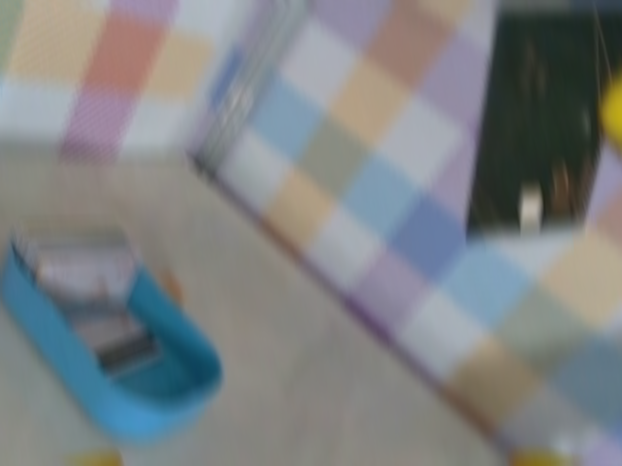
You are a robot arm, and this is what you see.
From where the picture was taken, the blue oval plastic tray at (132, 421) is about 36.4 centimeters away.
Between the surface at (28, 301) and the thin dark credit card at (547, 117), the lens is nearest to the thin dark credit card at (547, 117).
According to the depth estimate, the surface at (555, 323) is 67.1 centimeters from the camera.
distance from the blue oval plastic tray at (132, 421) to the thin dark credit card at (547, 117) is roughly 30.6 centimeters
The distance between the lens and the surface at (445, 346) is 73.8 centimeters.
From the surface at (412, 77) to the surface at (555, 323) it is 35.3 centimeters.
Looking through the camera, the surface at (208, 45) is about 74.2 centimeters away.
